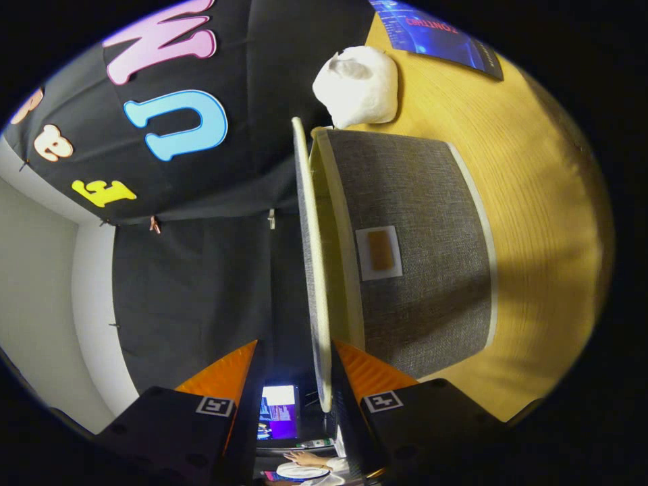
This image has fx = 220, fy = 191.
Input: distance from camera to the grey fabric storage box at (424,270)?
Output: About 162 mm.
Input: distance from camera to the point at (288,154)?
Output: About 801 mm.
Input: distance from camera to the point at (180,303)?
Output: About 892 mm.
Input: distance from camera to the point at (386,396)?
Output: About 63 mm.
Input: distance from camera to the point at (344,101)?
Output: About 274 mm.
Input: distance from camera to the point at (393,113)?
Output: About 284 mm.
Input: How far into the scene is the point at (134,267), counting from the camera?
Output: Approximately 913 mm.
